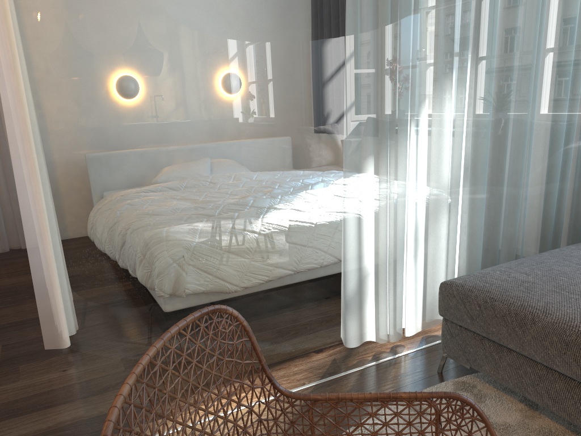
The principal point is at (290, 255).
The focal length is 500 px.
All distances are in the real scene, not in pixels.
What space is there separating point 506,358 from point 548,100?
1.25 m

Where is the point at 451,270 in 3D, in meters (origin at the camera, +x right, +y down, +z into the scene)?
(0.71, 0.07, 2.23)

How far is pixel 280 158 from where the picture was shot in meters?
1.71

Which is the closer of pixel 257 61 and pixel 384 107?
pixel 257 61

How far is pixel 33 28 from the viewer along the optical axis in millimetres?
1298

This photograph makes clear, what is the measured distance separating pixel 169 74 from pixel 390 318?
50.8 inches

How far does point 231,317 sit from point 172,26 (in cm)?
90

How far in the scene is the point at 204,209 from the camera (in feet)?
5.35

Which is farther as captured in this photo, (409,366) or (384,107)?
(409,366)

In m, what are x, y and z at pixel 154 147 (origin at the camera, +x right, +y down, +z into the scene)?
(-0.41, -0.33, 1.51)

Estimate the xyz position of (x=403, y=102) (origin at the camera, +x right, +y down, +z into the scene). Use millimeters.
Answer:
(426, -577, 1889)

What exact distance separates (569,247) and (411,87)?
99 centimetres

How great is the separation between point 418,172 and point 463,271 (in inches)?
21.6

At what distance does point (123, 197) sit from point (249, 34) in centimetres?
63

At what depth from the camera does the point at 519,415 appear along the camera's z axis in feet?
5.74

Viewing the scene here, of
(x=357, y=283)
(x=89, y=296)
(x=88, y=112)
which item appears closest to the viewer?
(x=88, y=112)

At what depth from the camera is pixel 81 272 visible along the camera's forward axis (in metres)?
1.50

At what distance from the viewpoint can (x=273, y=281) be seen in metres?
1.82

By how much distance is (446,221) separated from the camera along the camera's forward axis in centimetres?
214

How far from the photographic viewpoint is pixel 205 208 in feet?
5.35

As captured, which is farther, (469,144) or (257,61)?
(469,144)

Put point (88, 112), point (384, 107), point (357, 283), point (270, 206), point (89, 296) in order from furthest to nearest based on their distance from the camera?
1. point (357, 283)
2. point (384, 107)
3. point (270, 206)
4. point (89, 296)
5. point (88, 112)

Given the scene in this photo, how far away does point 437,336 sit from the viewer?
2.29 metres
